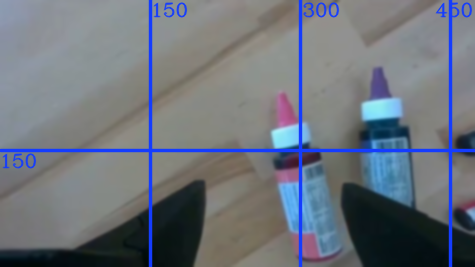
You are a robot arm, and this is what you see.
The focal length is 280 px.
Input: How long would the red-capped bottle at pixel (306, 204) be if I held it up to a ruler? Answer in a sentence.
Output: Tip to tip, the red-capped bottle at pixel (306, 204) measures about 12.1 centimetres.
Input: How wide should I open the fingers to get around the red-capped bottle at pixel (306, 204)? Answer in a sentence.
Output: For the red-capped bottle at pixel (306, 204), the width is 3.3 centimetres.
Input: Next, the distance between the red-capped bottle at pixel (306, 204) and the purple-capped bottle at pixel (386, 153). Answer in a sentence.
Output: The distance of the red-capped bottle at pixel (306, 204) from the purple-capped bottle at pixel (386, 153) is about 6.6 centimetres.
